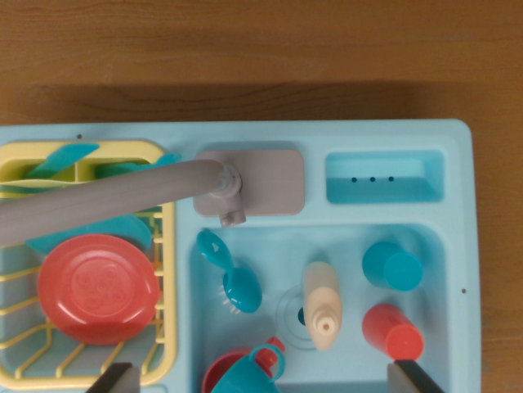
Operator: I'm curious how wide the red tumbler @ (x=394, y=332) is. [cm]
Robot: 3.4 centimetres
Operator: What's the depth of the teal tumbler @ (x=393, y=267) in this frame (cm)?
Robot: 39.4 centimetres
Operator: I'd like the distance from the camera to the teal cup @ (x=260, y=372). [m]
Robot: 0.384 metres
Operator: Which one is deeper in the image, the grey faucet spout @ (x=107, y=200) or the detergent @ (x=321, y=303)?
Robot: the detergent
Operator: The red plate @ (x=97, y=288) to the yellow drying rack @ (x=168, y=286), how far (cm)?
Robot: 8.4 centimetres
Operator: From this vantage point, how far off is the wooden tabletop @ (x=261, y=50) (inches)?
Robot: 19.1 inches
